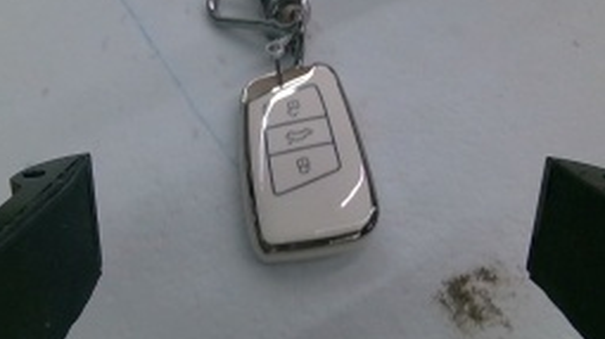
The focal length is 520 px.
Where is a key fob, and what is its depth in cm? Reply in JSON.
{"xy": [309, 190], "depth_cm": 16.3}
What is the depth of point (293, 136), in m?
0.172
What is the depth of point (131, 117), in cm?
19.2
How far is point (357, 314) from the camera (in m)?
0.162
